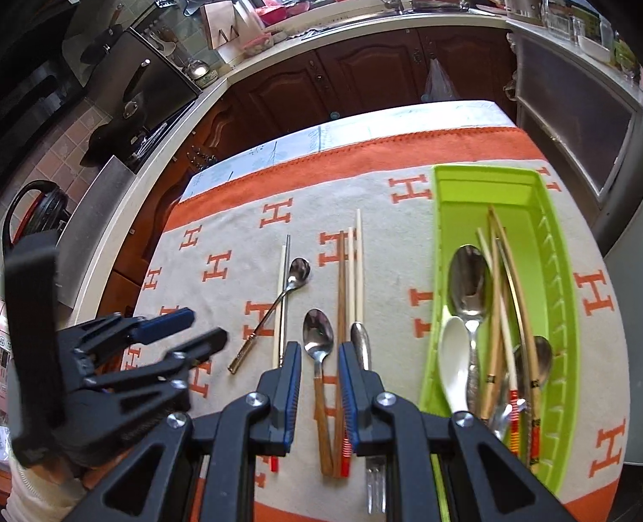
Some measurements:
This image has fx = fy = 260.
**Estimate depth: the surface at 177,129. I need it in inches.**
Estimated at 22.3 inches.

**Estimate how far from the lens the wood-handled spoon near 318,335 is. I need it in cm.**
Its depth is about 22.1 centimetres.

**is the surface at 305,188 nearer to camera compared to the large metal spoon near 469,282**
nope

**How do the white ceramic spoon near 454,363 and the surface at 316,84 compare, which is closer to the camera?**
The white ceramic spoon near 454,363 is closer.

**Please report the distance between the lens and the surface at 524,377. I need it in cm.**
Around 13.1 centimetres.

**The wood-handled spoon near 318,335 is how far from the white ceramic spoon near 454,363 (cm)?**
Estimated: 11.8 centimetres.

